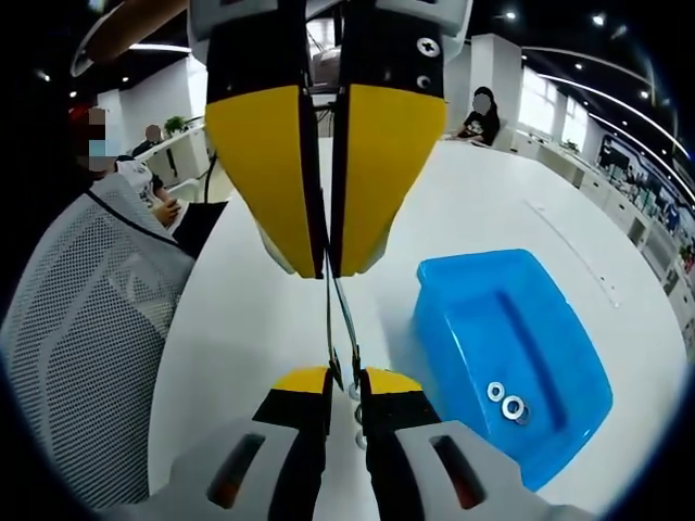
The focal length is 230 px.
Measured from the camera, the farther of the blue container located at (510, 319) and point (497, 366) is the blue container located at (510, 319).
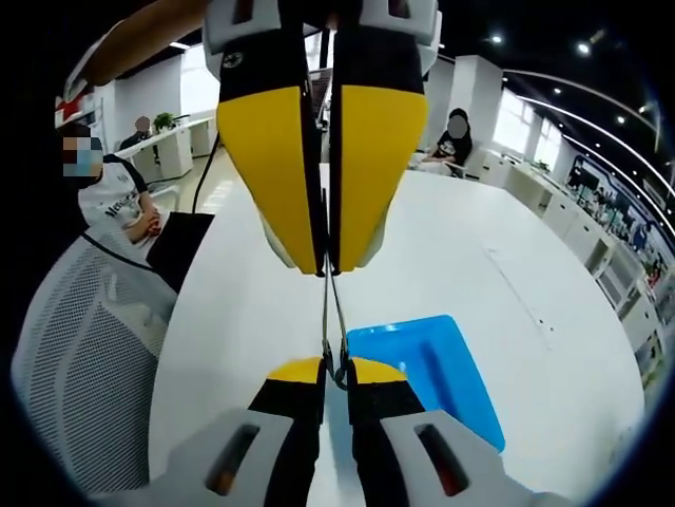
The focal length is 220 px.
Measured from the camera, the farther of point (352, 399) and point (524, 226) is point (524, 226).
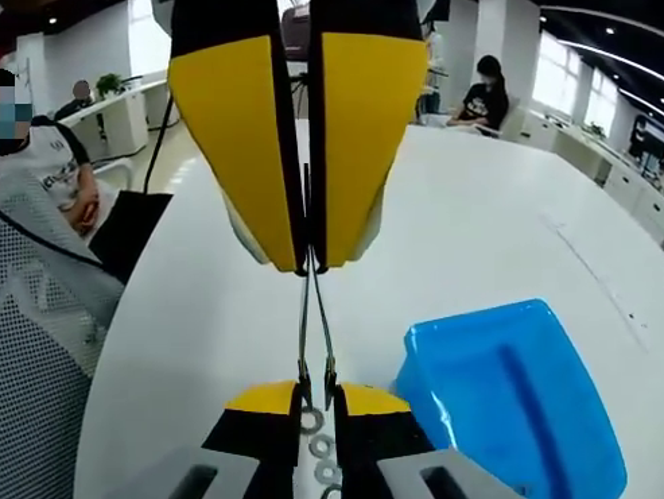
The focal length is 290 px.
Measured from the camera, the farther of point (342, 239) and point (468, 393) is point (468, 393).
